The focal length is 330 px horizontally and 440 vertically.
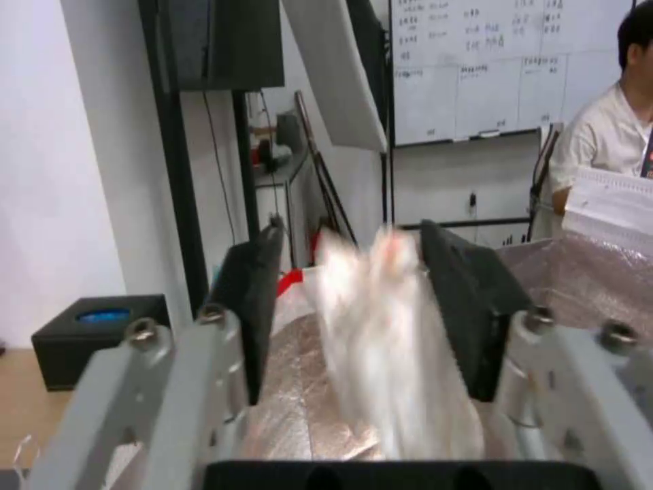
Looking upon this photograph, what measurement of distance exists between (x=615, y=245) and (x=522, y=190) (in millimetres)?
2906

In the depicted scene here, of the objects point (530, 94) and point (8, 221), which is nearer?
point (8, 221)

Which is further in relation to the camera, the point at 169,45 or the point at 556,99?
the point at 556,99

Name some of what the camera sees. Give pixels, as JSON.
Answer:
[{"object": "crumpled white tissue", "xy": [391, 340]}]

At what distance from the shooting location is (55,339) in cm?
60.2

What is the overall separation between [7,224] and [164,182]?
1.030 feet

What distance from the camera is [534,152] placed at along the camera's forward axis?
2608 mm

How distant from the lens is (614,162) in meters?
1.409

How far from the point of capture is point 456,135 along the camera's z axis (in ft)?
8.026

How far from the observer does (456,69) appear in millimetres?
2349

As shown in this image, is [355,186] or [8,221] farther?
[355,186]

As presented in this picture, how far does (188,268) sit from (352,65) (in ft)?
3.126

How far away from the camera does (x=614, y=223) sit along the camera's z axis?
7.77 inches

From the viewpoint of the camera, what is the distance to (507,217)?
2771 millimetres

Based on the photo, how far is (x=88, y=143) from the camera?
63.8 centimetres

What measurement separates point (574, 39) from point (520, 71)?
367 millimetres

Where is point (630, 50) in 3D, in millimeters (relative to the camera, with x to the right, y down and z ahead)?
(1285, -622, 1384)

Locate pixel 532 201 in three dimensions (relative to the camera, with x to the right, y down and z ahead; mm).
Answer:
(1119, -180, 1784)
